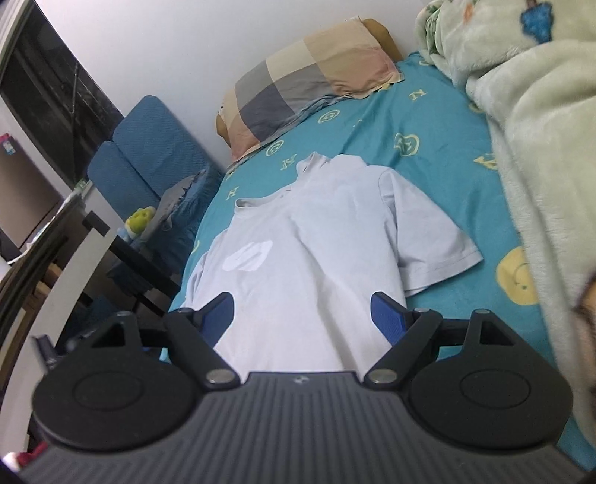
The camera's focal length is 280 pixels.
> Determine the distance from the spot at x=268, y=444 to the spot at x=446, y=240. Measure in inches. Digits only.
10.1
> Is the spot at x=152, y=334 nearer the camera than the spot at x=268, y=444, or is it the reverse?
spot at x=268, y=444
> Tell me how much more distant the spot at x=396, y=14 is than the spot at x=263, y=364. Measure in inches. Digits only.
23.0
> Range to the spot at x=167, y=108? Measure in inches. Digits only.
45.9
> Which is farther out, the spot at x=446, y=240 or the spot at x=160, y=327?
spot at x=446, y=240
